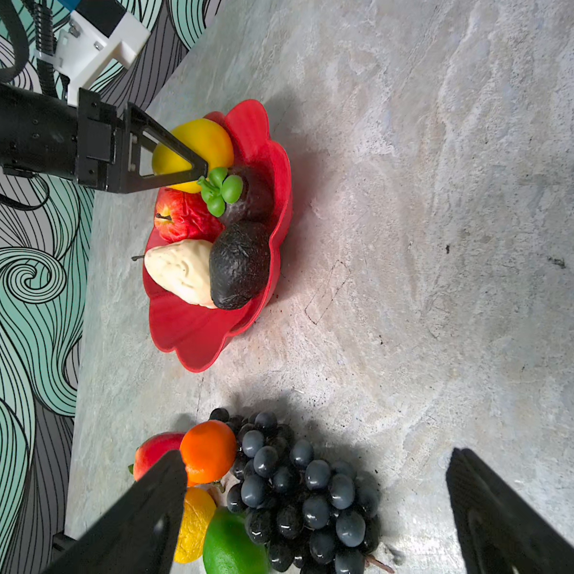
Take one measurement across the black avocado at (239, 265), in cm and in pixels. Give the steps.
True span ≈ 7.5 cm
Endpoints: (239, 221), (239, 308)
Span in pixels = 308 - 221 = 87 px
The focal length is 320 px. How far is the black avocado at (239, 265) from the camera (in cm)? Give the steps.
Distance from the camera = focal length · true span / span in pixels = 320 · 7.5 / 87 = 27.6 cm
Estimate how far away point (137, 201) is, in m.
0.591
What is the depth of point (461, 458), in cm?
8.3
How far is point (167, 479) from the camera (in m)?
0.084
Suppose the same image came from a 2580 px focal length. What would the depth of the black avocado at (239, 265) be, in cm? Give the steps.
Distance from the camera = focal length · true span / span in pixels = 2580 · 7.5 / 87 = 222.4 cm
